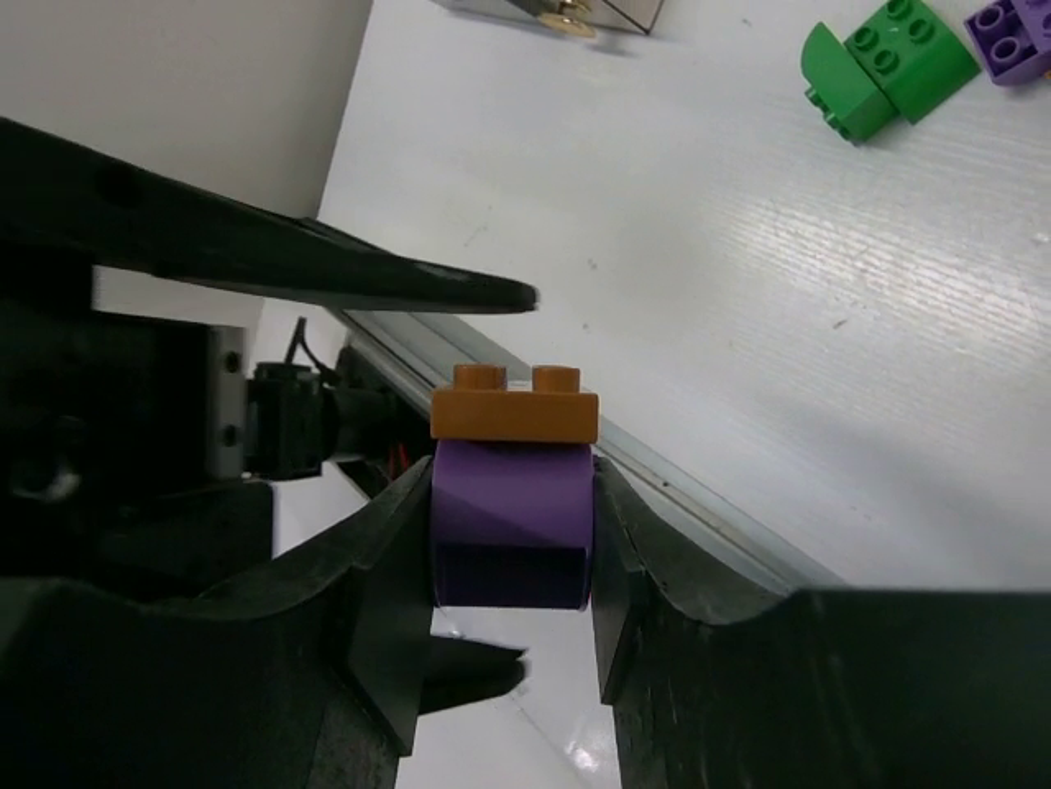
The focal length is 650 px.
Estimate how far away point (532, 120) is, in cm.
46.7
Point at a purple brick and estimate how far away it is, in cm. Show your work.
Location: (513, 505)
Edges: (509, 605), (514, 444)
Apparent span = √((514 - 509)² + (605 - 444)²) = 161 px
Physical span ≈ 3.3 cm
Distance from the camera = focal length · physical span / apparent span = 650 · 3.3 / 161 = 13.3 cm
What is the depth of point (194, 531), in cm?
16.2
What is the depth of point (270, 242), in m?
0.124
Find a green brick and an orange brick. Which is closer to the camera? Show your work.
Green brick: pixel (856, 107), depth ≈ 28.2 cm
Orange brick: pixel (477, 410), depth ≈ 12.5 cm
Compare the depths: 12.5 < 28.2
Closer: orange brick
